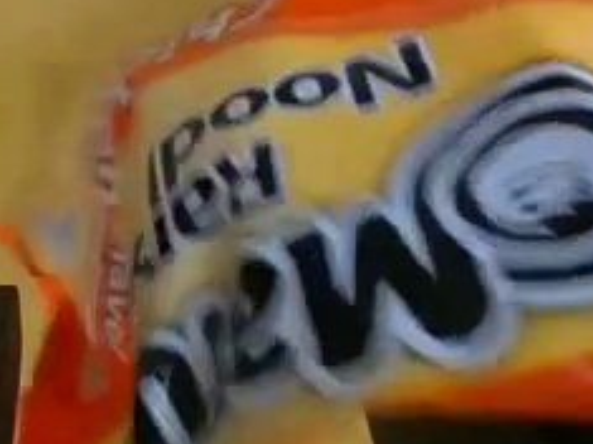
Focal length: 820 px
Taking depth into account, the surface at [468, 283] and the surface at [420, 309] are 0.5 cm apart.
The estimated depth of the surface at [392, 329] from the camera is 7.8 cm.
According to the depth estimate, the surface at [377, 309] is 7.9 cm from the camera.
